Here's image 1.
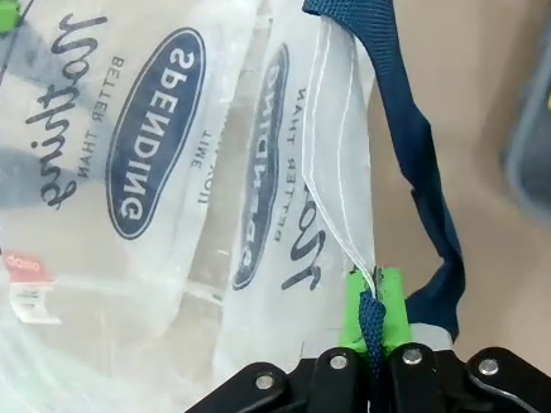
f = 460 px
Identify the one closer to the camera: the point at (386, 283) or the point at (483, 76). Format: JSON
{"answer": "point at (386, 283)"}
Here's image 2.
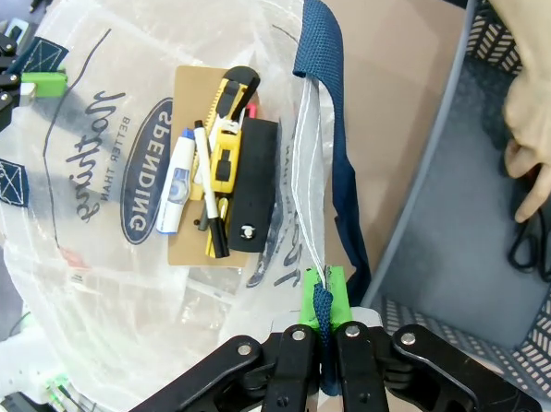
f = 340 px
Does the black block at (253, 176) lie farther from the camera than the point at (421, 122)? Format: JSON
{"answer": false}
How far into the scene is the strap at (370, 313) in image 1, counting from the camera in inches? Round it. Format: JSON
{"answer_in": 5}
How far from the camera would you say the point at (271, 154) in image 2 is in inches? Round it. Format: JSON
{"answer_in": 9}
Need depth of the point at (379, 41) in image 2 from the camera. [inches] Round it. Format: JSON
{"answer_in": 14}
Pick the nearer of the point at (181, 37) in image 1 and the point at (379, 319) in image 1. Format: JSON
{"answer": "point at (379, 319) in image 1"}
